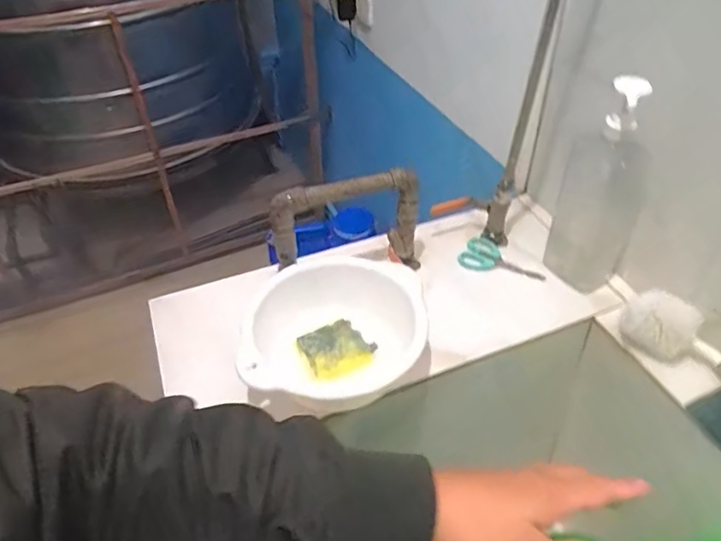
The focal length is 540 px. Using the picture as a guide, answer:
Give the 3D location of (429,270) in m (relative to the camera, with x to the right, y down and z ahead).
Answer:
(0.102, -0.001, 0.795)

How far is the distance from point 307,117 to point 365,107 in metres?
0.26

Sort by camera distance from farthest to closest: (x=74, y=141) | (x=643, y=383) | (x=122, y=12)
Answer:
(x=74, y=141)
(x=122, y=12)
(x=643, y=383)

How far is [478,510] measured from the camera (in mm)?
346

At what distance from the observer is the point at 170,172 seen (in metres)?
1.84

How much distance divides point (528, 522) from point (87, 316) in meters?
1.86

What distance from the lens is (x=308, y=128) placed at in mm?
2007

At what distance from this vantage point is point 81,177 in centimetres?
172.0

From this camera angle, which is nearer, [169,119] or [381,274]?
[381,274]

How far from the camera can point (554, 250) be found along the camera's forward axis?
0.77m

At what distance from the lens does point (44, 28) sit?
147.8cm

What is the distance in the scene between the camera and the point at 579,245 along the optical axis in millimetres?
741

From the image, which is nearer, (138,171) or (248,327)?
(248,327)

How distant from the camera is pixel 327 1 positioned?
5.074ft

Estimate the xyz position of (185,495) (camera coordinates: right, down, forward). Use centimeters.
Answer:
(-9.6, 12.3, 30.3)

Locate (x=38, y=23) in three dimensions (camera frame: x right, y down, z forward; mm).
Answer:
(-841, -647, 1441)

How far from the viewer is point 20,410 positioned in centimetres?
29.4

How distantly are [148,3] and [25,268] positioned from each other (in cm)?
104.6

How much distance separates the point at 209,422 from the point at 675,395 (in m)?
0.55

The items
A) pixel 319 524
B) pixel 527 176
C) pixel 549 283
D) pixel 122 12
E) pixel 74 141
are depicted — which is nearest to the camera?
pixel 319 524

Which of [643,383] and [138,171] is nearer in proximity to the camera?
[643,383]

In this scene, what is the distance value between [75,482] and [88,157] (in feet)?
5.92

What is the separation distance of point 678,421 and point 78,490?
0.61 m
